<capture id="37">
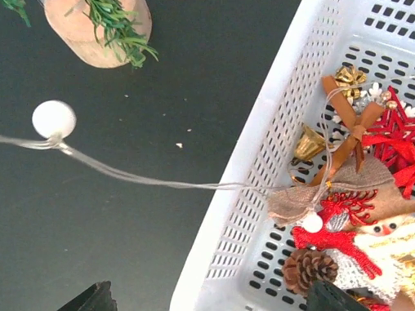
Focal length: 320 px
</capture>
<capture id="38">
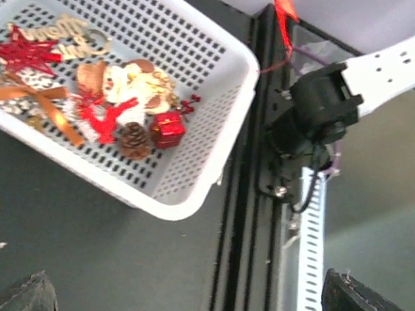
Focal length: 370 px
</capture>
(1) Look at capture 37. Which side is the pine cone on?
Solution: right
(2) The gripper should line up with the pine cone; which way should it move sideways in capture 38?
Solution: left
